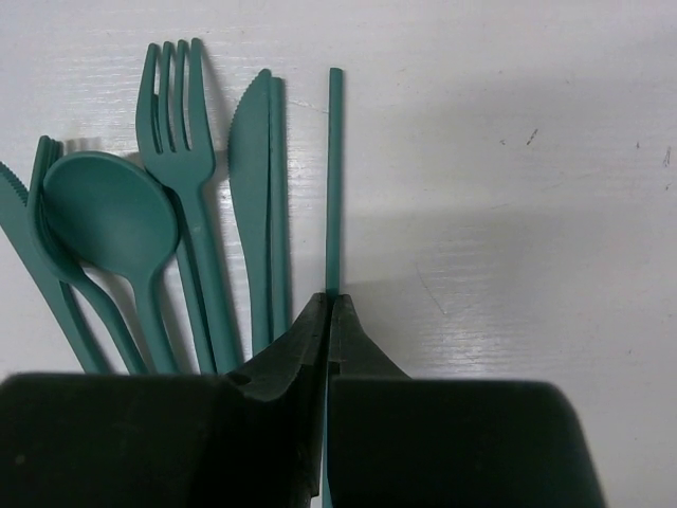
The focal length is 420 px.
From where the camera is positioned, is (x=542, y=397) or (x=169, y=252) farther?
(x=169, y=252)

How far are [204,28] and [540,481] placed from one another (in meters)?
0.15

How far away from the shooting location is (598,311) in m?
0.15

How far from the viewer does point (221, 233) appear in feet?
0.48

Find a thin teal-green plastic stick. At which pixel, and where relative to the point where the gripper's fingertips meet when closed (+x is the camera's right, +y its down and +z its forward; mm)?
(332, 180), offset (1, -43, -7)

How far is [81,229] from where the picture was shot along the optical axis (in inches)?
5.51

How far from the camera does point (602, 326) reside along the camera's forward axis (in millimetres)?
151

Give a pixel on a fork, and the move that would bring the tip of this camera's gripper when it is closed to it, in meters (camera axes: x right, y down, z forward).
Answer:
(180, 127), offset (-0.047, -0.058, -0.019)

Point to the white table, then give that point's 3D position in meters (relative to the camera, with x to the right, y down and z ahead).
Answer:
(508, 212), at (0.056, -0.013, 0.144)

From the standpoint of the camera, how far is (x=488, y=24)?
13.2 centimetres

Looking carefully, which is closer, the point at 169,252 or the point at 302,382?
the point at 302,382

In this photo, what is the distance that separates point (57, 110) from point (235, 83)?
6.2cm

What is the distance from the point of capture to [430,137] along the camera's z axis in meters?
0.14

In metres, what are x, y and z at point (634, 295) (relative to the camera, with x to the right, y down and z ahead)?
(0.104, 0.016, 0.149)

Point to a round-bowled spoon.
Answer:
(106, 218)

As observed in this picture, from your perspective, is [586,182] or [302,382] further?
[586,182]

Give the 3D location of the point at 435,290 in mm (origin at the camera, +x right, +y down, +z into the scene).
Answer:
(31, 14, 150)

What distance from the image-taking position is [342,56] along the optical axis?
135 mm

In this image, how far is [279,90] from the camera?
136mm

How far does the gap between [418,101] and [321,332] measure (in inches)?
3.26

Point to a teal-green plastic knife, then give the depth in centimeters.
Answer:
[251, 180], 14.1 centimeters

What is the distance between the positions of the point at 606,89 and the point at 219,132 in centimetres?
13.0
